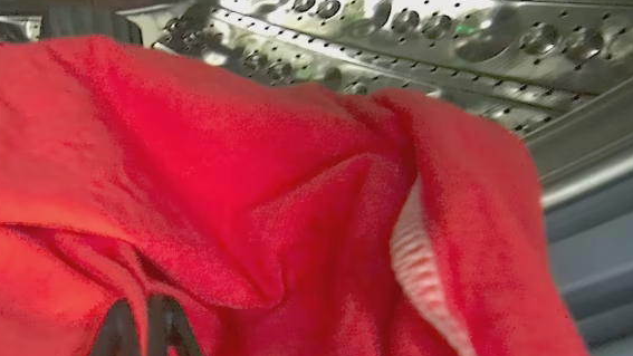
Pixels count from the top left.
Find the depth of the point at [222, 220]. 4.3 in
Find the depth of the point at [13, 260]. 3.4 in
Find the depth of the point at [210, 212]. 4.3 in
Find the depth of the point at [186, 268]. 3.9 in
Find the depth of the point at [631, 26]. 9.6 in
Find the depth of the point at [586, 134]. 5.3 in
